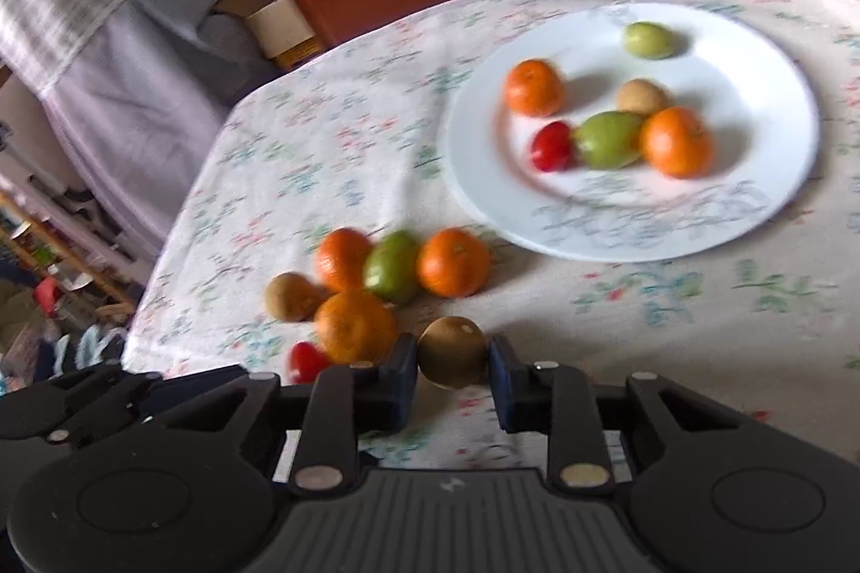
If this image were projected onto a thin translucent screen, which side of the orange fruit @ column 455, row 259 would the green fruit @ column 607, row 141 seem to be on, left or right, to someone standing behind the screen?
left

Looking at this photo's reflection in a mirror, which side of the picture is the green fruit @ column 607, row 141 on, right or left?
left

